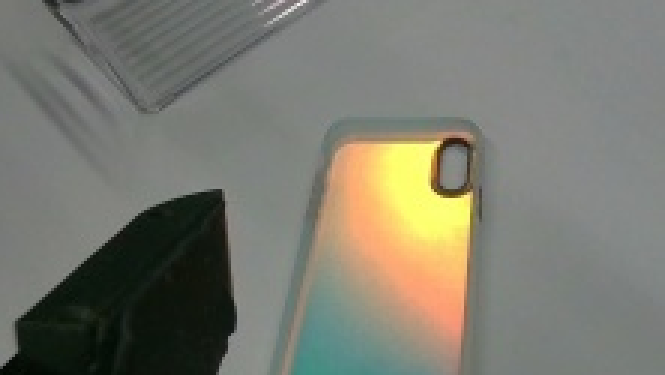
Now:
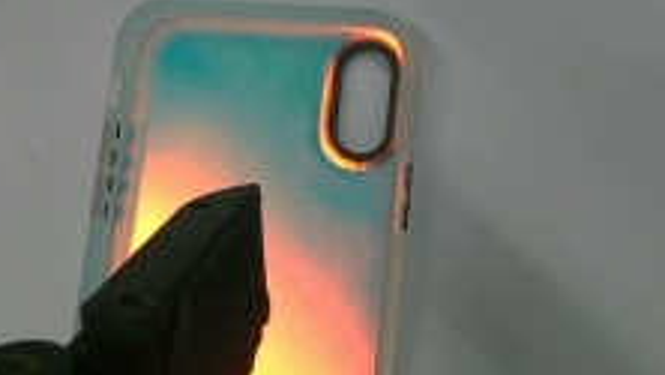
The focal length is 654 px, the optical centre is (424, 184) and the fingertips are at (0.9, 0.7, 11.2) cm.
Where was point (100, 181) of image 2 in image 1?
[304, 215]
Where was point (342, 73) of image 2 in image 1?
[441, 155]
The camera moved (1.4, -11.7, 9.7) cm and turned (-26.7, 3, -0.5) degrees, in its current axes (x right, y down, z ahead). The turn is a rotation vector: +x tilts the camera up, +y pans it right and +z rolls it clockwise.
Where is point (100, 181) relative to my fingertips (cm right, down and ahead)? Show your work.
In image 1: (304, 215)
Lens distortion: small
Without the rotation = (304, 215) rotated by (26.7, -3, 0.5) degrees = (256, -110)
Disparity in y = -110 - 181 = -291 px
Pixels from centre = -110 - 184 = -294 px
Depth = (focal length * move down - pixels from centre * move ahead) / disparity = (654 * (-11.7) - (-294) * 9.7) / (-291) = (-7651.8 - (-2851.8)) / (-291) = -4800 / (-291) = 16.5 cm
Right of the camera = (x - centre x) * depth / focal length = (100 - 424) * 16.5 / 654 = -8.2 cm
Down from the camera = (y - centre y) * depth / focal length = (181 - 184) * 16.5 / 654 = -0.1 cm
From the fingertips = (right, down, depth) - fingertips = (-8.2, -0.1, 16.5) - (0.9, 0.7, 11.2) = (-9.1, -0.8, 5.3) cm
Is that point where the fingertips would close? no
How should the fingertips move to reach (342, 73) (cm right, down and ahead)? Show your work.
In image 1: (441, 155)
Lens distortion: small
Without the rotation = (441, 155) rotated by (26.7, -3, 0.5) degrees = (408, -182)
Disparity in y = -182 - 73 = -255 px
Pixels from centre = -182 - 184 = -366 px
Depth = (focal length * move down - pixels from centre * move ahead) / disparity = (654 * (-11.7) - (-366) * 9.7) / (-255) = (-7651.8 - (-3550.2)) / (-255) = -4101.6 / (-255) = 16.1 cm
Right of the camera = (x - centre x) * depth / focal length = (342 - 424) * 16.1 / 654 = -2.0 cm
Down from the camera = (y - centre y) * depth / focal length = (73 - 184) * 16.1 / 654 = -2.7 cm
From the fingertips = (right, down, depth) - fingertips = (-2.0, -2.7, 16.1) - (0.9, 0.7, 11.2) = (-2.9, -3.4, 4.9) cm
Is that point where the fingertips would close? no
